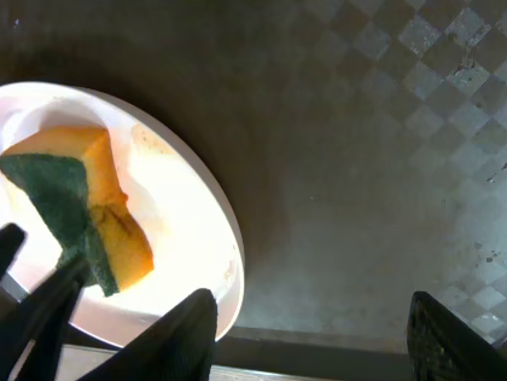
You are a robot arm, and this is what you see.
Q: Is the tray at [330, 64]'s pixel x-coordinate greater than half the image width?
A: yes
Q: If this image were split down the middle into two tiles, which tile would hold the part of the tray at [330, 64], left or right?
A: right
